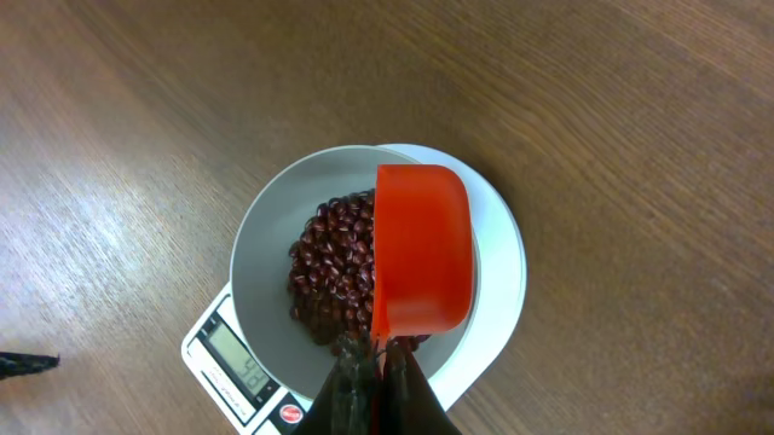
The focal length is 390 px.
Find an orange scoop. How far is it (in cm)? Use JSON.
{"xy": [423, 231], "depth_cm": 10.3}
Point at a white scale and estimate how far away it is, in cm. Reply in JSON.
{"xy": [264, 410], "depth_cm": 24.7}
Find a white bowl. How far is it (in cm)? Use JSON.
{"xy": [334, 173], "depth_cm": 20.8}
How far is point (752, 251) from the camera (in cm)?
22.0
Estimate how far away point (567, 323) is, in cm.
23.4
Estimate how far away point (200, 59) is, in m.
0.329
